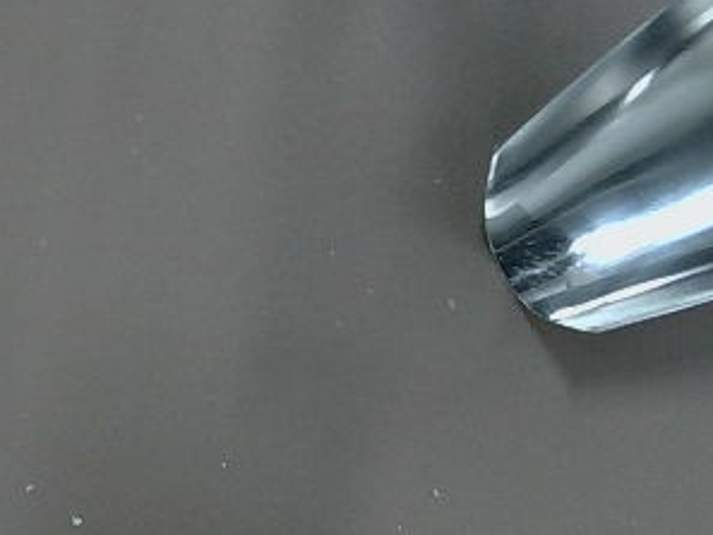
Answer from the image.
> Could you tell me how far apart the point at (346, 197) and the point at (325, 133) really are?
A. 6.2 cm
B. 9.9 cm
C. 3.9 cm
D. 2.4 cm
D
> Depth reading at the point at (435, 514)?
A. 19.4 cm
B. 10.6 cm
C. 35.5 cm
C
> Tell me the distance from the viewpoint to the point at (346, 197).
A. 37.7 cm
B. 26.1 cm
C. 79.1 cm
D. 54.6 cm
A
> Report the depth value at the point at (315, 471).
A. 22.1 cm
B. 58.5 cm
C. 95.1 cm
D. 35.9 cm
D
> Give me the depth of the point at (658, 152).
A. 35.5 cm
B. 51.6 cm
A
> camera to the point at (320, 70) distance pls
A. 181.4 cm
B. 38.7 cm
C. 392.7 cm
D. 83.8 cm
B
